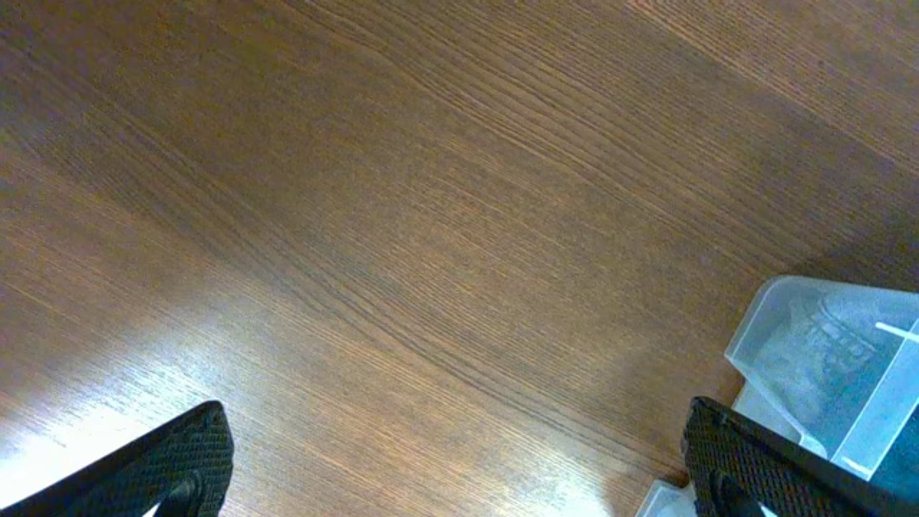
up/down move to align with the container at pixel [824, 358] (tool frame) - Down 82 mm.
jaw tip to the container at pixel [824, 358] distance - 245 mm.
